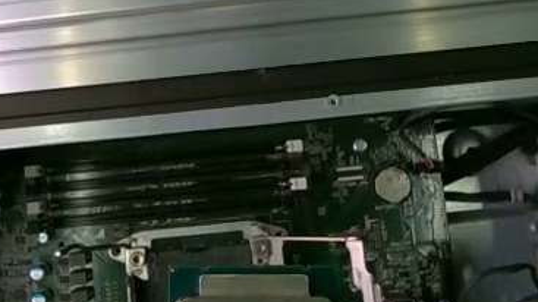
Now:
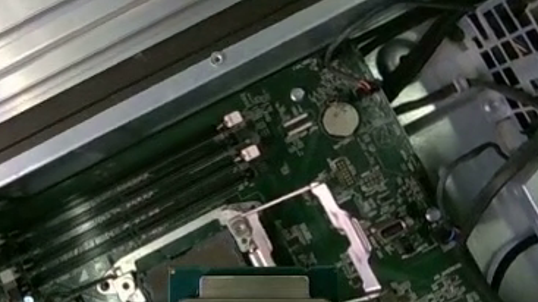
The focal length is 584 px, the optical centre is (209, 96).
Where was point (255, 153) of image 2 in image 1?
[303, 185]
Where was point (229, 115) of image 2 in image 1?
[292, 141]
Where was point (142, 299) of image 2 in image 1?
[146, 277]
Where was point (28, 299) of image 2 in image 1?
[43, 236]
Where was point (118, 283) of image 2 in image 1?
[129, 253]
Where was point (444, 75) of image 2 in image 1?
[503, 180]
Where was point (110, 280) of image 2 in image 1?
[123, 248]
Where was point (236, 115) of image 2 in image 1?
[299, 143]
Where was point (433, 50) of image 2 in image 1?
[503, 154]
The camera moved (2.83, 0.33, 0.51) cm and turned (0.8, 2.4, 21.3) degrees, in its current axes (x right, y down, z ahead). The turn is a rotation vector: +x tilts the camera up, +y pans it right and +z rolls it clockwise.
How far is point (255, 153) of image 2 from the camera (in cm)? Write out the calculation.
Same point in image 1: (303, 185)
Lens distortion: small
Without the rotation = (303, 185) rotated by (-0.8, -2.4, -21.3) degrees = (306, 157)
Shift in x = 306 - 255 = 51 px
Pixels from centre = 306 - 209 = 97 px
Depth = (focal length · move right - pixels from centre · move ahead) / shift = (584 · 2.83 - 97 · 0.51) / 51 = (1652.72 - 49.47) / 51 = 1603.25 / 51 = 31.4 cm
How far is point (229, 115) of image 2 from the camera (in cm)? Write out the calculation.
Same point in image 1: (292, 141)
Lens distortion: small
Without the rotation = (292, 141) rotated by (-0.8, -2.4, -21.3) degrees = (280, 120)
Shift in x = 280 - 229 = 51 px
Pixels from centre = 280 - 209 = 71 px
Depth = (focal length · move right - pixels from centre · move ahead) / shift = (584 · 2.83 - 71 · 0.51) / 51 = (1652.72 - 36.21) / 51 = 1616.51 / 51 = 31.7 cm
